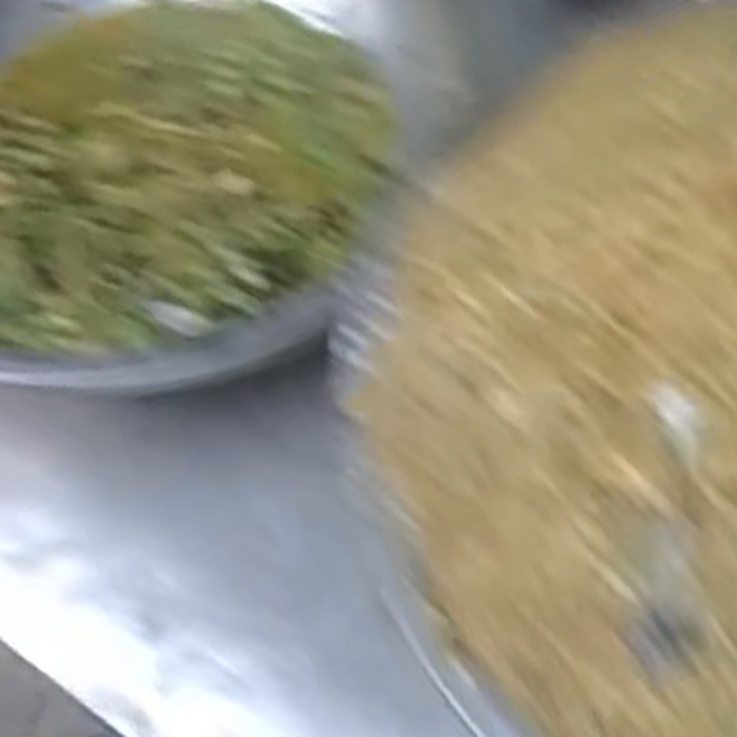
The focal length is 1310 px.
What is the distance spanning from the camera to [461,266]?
50.0 centimetres

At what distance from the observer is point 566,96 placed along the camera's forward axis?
1.798 ft

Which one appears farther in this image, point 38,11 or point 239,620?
point 38,11

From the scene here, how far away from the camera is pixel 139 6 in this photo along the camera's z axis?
785mm

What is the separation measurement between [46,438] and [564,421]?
29.3 centimetres

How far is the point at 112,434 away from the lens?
641mm

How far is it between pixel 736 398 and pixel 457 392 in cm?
9.8

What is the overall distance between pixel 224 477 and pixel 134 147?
197 millimetres

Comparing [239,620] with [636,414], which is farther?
[239,620]

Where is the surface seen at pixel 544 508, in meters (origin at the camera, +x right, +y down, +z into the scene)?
(0.061, 0.048, 0.456)

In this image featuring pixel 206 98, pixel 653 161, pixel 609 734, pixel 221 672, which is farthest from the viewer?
pixel 206 98

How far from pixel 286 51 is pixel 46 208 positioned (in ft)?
0.63

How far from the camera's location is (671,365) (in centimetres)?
46.7

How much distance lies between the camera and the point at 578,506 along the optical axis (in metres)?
0.45

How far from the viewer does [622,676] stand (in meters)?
0.44

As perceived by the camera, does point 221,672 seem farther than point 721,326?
Yes

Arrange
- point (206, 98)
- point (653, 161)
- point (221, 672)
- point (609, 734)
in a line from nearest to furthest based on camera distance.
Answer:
point (609, 734), point (653, 161), point (221, 672), point (206, 98)

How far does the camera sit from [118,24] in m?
0.78

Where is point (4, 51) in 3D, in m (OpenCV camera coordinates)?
(-0.215, -0.187, 0.770)

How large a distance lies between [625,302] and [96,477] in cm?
28.1

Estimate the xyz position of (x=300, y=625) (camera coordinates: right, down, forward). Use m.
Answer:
(-0.029, 0.113, 0.597)

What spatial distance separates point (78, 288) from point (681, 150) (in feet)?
1.00

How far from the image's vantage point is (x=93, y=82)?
760 millimetres
